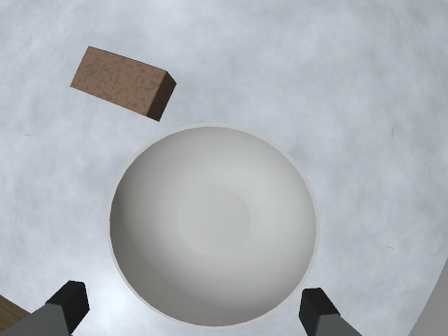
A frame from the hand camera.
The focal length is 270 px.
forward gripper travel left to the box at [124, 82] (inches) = 4
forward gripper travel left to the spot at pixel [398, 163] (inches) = 5
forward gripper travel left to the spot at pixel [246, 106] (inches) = 5
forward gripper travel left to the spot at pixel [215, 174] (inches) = 5
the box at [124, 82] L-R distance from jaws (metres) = 0.06 to the left
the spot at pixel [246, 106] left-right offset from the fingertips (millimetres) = 37 to the right
